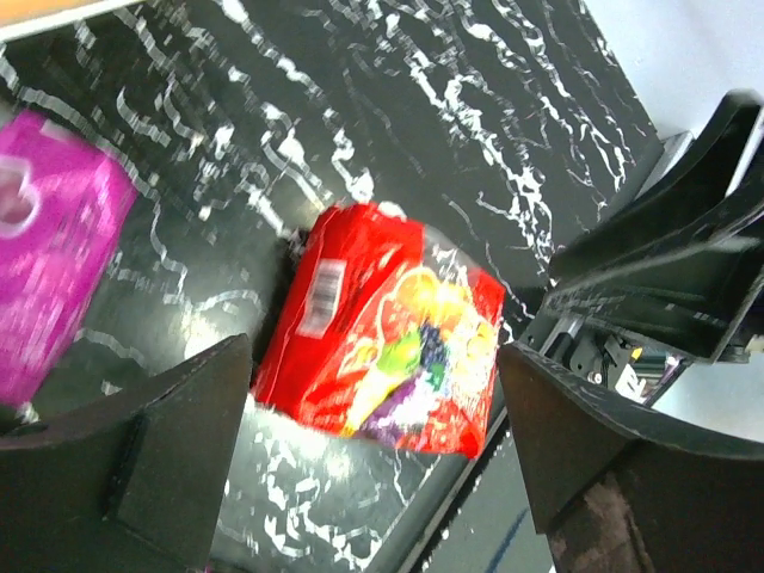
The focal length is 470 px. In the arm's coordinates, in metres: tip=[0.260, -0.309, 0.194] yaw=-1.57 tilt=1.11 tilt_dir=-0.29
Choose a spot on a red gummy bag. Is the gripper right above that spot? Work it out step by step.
Red gummy bag: at (380, 355)
Spot straight below the gripper: (242, 359)
Error right in the image ≈ 0.066 m
Error up in the image ≈ 0.003 m
Image right, in the arm's axes = (cos(yaw), sin(yaw)) = (cos(-1.57), sin(-1.57)) = (0.001, -1.000)
Image up, in the arm's axes = (-sin(yaw), cos(yaw)) = (1.000, 0.001)
Move = error right × image right + error up × image up = 0.066 × (0.001, -1.000) + 0.003 × (1.000, 0.001) = (0.003, -0.066) m
Goal = tip + move = (0.260, -0.309) + (0.003, -0.066) = (0.263, -0.375) m
Distance to move = √(0.003² + (-0.066)²) = 0.066 m
Lined up (within 0.02 m)? 0.066 ≥ 0.02, so no
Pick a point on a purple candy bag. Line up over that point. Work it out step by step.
Purple candy bag: at (67, 196)
Spot straight below the gripper: (242, 359)
Error right in the image ≈ -0.101 m
Error up in the image ≈ 0.074 m
Image right, in the arm's axes = (cos(yaw), sin(yaw)) = (cos(-1.57), sin(-1.57)) = (0.001, -1.000)
Image up, in the arm's axes = (-sin(yaw), cos(yaw)) = (1.000, 0.001)
Move = error right × image right + error up × image up = -0.101 × (0.001, -1.000) + 0.074 × (1.000, 0.001) = (0.074, 0.101) m
Goal = tip + move = (0.260, -0.309) + (0.074, 0.101) = (0.334, -0.208) m
Distance to move = √(0.074² + 0.101²) = 0.125 m
Already lined up (within 0.02 m)? 0.125 ≥ 0.02, so no
